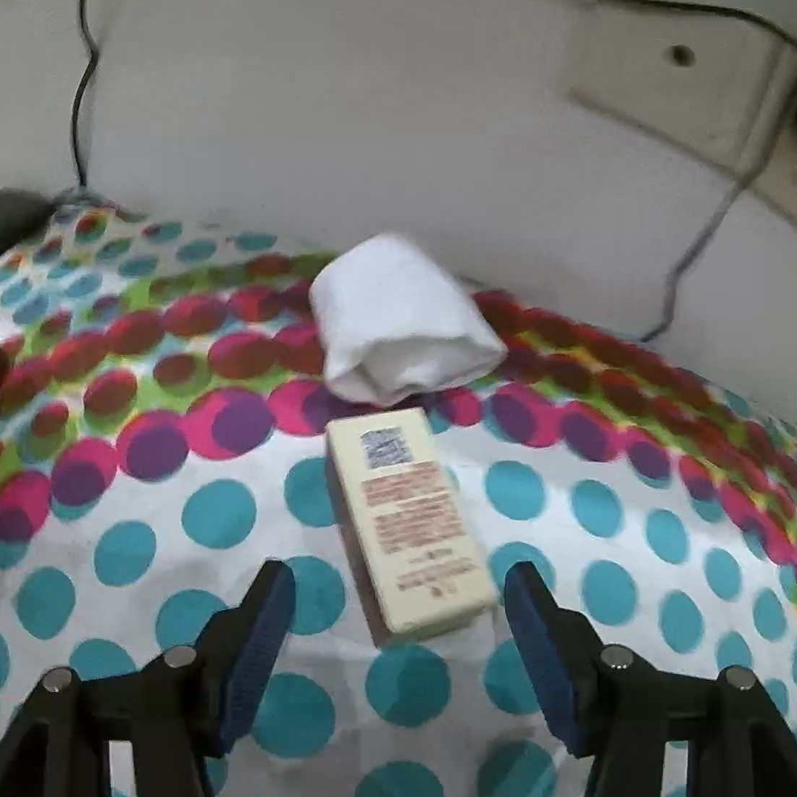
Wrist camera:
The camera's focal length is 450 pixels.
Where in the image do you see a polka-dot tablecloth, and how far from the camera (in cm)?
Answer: 151,551, 12 cm
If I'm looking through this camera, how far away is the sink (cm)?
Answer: I'd need a view that shows the sink, and this one doesn't.
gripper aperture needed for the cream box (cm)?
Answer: 3 cm
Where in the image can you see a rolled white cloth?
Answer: 397,327
